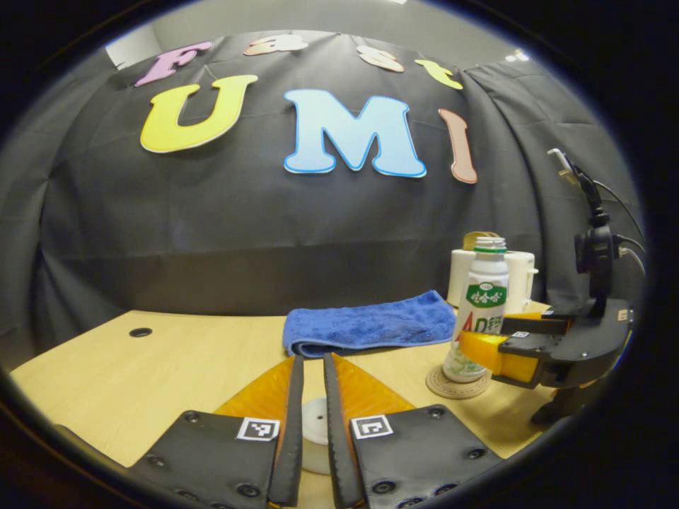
Query: Does the spot at pixel (289, 332) or the spot at pixel (307, 284) sit farther from the camera?
Result: The spot at pixel (307, 284) is deeper.
Query: Does the spot at pixel (382, 198) or the spot at pixel (187, 349) sit farther from the camera?
Result: The spot at pixel (382, 198) is deeper.
Query: Does the spot at pixel (153, 348) or the spot at pixel (414, 122) sit farther from the camera?
Result: The spot at pixel (414, 122) is deeper.
Query: Let me know the depth of the spot at pixel (460, 181).
Result: Looks like 627 millimeters.
Query: Report the point-to-point distance between the spot at pixel (289, 332) and the spot at pixel (307, 284).
Result: The distance is about 203 millimeters.
